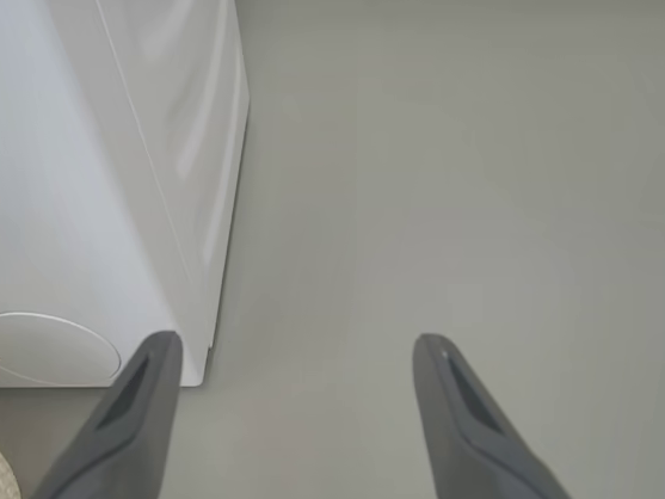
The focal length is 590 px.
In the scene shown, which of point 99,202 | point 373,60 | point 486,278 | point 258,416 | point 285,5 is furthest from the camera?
point 285,5

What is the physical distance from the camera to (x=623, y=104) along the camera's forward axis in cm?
66.4

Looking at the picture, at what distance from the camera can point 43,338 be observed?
39.4cm

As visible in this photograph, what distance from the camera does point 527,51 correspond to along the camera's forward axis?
0.740 metres

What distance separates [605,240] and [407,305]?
0.188 m

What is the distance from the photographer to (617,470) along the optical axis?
414 mm

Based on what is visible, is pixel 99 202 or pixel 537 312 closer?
pixel 99 202

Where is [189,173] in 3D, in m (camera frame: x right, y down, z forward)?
(-0.104, -0.054, 0.419)

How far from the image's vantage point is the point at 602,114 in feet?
2.151

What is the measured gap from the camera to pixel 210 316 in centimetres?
47.0

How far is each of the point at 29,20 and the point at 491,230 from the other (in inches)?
17.07

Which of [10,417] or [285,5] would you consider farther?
[285,5]

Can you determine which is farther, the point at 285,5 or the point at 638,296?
the point at 285,5

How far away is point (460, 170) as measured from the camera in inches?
24.11

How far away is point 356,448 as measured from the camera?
0.430 metres

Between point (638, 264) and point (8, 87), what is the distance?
0.494 m

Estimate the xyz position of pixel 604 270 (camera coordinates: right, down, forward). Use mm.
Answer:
(227, 18, 522)

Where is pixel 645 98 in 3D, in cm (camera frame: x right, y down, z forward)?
(33.3, -16.1, 66.7)

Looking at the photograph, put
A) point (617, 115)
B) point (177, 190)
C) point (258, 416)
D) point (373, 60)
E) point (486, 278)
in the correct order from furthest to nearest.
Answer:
point (373, 60), point (617, 115), point (486, 278), point (258, 416), point (177, 190)

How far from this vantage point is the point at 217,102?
0.517 metres

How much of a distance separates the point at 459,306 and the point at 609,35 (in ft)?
1.494

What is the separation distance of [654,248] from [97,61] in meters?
0.478

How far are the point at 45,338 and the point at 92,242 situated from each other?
12.1cm
